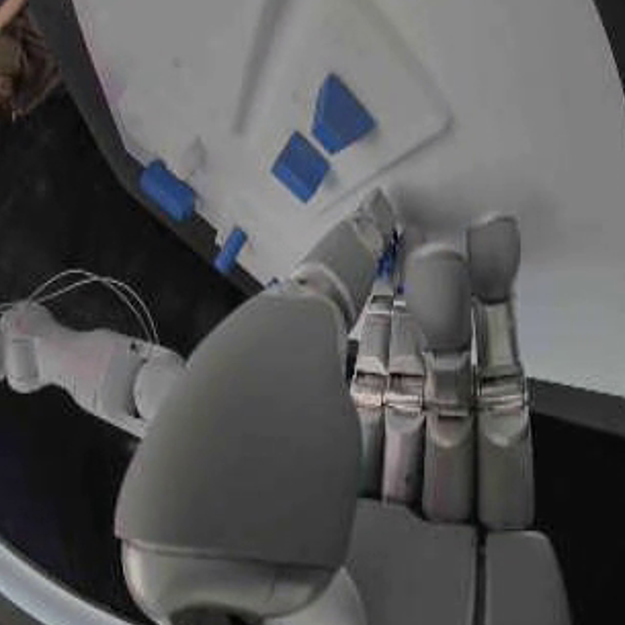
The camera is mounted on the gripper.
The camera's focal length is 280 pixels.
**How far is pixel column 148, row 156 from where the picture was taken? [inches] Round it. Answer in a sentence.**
The depth of pixel column 148, row 156 is 11 inches.

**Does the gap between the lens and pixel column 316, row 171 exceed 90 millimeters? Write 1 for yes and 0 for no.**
1

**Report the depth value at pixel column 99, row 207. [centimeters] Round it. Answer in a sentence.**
The distance between the lens and pixel column 99, row 207 is 91 centimeters.

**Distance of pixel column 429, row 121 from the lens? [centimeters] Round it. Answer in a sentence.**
Seen from the camera, pixel column 429, row 121 lies at a depth of 8 centimeters.

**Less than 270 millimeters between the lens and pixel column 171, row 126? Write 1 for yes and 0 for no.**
1

